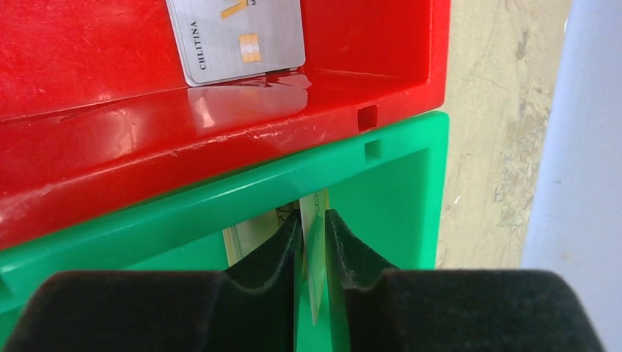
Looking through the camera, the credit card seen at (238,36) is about 5.3 inches away.
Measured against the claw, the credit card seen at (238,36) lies left.
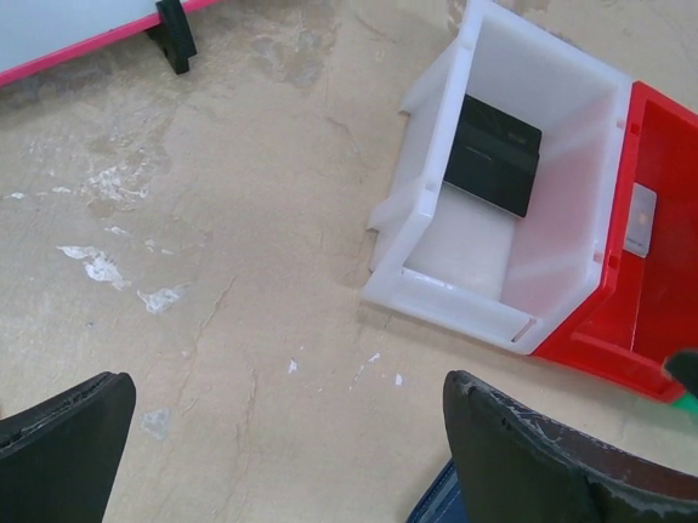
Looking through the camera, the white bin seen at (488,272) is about 14.5 inches away.
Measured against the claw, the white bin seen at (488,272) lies right.
